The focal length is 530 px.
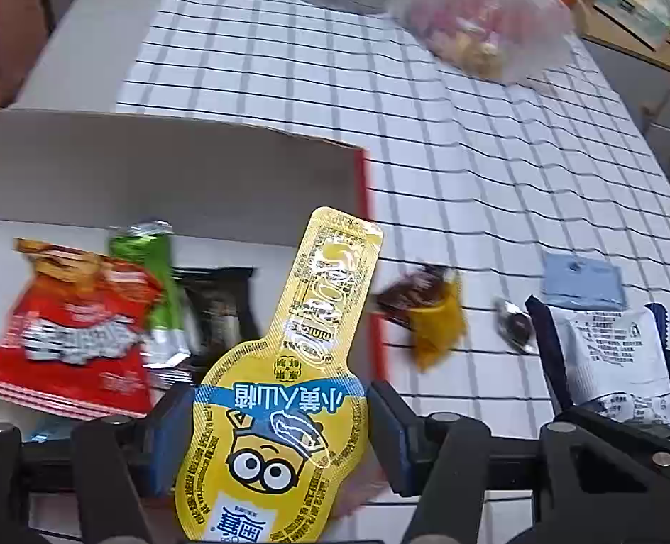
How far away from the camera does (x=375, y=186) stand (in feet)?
1.548

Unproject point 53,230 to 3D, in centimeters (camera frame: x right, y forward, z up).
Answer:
(-21.4, 36.6, 3.2)

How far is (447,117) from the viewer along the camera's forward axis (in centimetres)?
55.8

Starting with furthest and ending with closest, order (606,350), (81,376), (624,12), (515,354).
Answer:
(624,12) > (515,354) > (81,376) > (606,350)

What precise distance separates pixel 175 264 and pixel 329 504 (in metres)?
0.272

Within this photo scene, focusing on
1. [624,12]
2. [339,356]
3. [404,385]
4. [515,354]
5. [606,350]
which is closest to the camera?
[339,356]

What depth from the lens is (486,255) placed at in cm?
45.3

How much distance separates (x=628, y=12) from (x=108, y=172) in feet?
3.321

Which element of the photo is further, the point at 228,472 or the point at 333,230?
the point at 333,230

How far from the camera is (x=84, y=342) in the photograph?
259 millimetres

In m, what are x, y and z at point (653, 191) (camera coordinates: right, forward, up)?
(0.413, 0.592, 0.101)

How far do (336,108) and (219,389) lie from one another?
1.412 ft

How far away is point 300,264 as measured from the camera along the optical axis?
170mm

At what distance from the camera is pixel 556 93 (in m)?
0.666

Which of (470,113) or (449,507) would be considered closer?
(449,507)

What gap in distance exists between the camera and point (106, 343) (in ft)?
0.872

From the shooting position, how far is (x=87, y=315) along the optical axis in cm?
27.0

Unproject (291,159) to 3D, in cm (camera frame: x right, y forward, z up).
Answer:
(-2.8, 33.7, 7.2)

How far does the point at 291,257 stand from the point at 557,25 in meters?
0.466

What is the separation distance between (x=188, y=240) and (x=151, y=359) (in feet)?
0.391

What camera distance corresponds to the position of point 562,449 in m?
0.088

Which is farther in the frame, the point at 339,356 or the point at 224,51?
the point at 224,51

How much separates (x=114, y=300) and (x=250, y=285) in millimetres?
97
